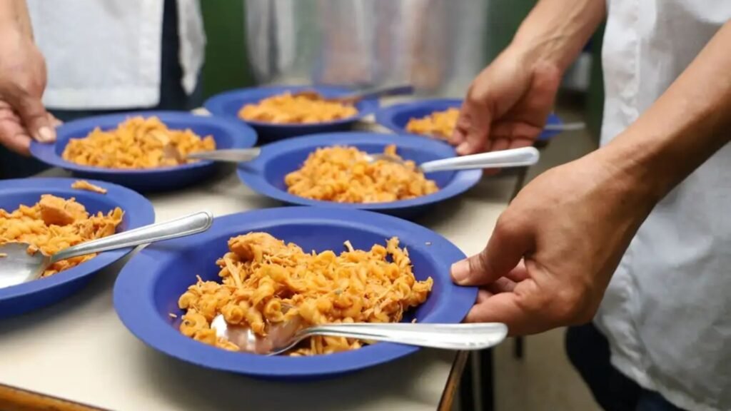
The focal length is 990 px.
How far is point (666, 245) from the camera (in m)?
0.752
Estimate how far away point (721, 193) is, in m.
0.714
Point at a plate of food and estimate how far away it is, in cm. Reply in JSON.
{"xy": [290, 286], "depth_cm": 62.1}
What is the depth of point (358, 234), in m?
0.703
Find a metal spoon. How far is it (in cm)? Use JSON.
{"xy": [364, 332], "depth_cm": 56.9}
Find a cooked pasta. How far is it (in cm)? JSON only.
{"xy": [303, 290], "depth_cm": 62.1}
